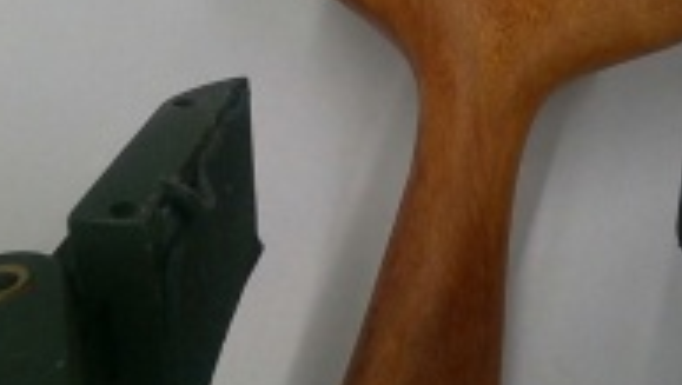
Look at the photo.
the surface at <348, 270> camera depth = 0.149 metres
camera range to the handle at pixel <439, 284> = 0.124 metres
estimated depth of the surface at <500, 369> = 0.128 metres
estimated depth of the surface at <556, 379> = 0.139 metres
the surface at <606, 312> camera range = 0.141 metres
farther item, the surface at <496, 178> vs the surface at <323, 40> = the surface at <323, 40>
